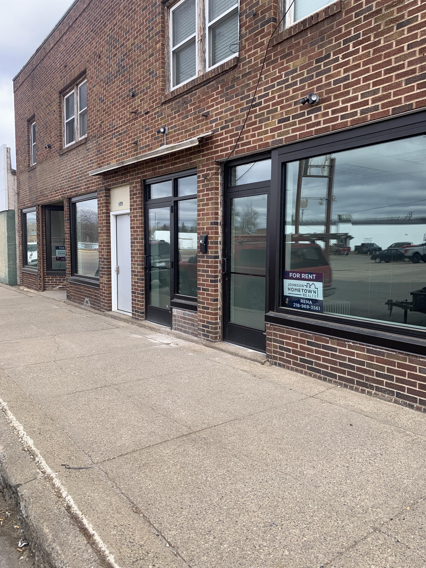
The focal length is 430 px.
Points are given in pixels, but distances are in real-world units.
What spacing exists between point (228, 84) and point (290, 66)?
113cm

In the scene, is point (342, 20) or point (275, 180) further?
point (275, 180)

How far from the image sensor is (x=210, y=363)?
223 inches

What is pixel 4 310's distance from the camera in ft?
33.0

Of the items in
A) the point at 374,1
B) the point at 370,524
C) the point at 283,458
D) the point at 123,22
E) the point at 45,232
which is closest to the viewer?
the point at 370,524

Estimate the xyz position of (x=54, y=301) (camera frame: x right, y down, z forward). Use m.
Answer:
(-4.36, 0.48, 11.80)

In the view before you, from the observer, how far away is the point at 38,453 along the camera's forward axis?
3.28 m

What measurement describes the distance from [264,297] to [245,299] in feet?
1.34

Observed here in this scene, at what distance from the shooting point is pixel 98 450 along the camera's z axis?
3328mm

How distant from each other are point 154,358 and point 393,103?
4156 millimetres

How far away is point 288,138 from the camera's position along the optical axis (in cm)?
509

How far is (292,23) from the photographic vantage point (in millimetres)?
5129

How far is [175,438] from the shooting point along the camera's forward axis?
11.5ft

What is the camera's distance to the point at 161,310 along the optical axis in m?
7.94

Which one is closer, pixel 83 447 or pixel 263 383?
pixel 83 447

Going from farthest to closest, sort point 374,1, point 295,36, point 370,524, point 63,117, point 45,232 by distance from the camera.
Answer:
point 45,232 > point 63,117 > point 295,36 > point 374,1 > point 370,524

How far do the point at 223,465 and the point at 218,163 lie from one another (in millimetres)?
4403

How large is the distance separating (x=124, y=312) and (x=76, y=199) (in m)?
3.64

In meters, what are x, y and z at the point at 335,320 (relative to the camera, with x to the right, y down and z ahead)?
(1.36, 0.40, 4.75)

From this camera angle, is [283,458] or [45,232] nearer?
[283,458]

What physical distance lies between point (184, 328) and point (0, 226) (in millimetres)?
13014

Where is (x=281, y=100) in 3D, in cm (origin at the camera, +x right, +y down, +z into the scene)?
(82, -221, 516)

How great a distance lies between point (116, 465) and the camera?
3.09 m
